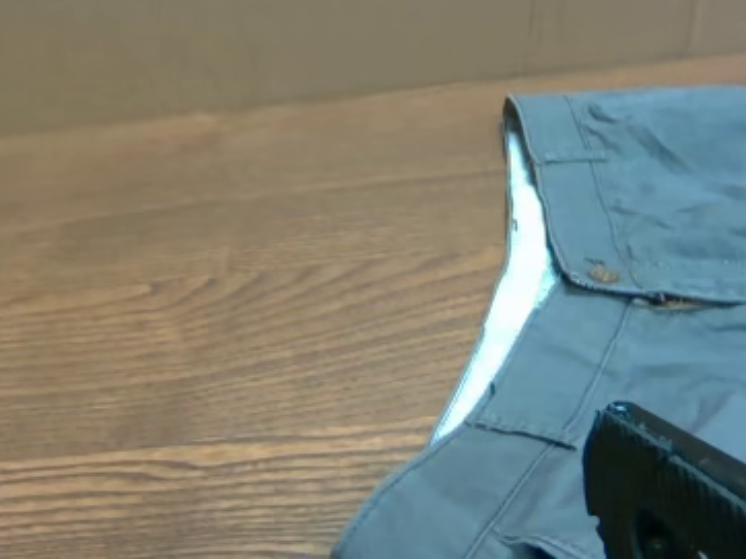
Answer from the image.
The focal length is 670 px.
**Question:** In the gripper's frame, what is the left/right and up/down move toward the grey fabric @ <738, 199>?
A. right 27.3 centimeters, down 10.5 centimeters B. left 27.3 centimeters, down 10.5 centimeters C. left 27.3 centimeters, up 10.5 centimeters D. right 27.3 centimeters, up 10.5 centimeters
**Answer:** A.

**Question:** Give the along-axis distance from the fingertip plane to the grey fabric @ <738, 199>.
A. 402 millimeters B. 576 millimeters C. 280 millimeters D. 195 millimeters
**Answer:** C.

